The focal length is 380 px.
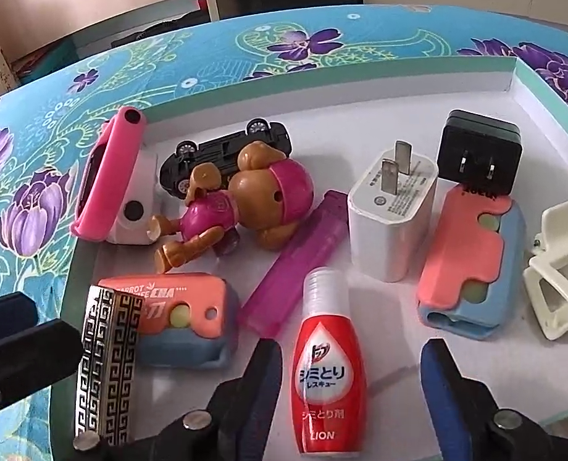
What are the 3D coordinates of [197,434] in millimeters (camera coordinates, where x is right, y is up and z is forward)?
(-20, -44, 73)

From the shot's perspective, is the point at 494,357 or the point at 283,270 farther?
the point at 283,270

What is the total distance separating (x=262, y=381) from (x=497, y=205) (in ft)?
0.423

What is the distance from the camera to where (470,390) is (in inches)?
3.12

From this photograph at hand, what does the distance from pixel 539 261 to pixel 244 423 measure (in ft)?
0.420

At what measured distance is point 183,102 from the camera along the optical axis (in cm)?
24.7

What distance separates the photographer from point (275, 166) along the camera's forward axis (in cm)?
16.8

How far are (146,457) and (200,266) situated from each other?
0.397 ft

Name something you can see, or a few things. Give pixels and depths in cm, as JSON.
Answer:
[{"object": "red bottle", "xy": [327, 371], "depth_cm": 12.5}]

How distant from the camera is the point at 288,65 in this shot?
299 mm

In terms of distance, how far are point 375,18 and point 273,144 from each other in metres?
0.232

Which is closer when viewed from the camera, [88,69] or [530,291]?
[530,291]

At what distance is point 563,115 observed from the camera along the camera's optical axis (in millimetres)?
187

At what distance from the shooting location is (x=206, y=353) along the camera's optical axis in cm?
14.2

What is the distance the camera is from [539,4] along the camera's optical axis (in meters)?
0.995

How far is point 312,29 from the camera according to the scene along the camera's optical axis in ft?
1.086

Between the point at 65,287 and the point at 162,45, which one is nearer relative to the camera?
the point at 65,287

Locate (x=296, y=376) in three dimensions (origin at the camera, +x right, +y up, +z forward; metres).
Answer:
(0.004, -0.053, 0.131)
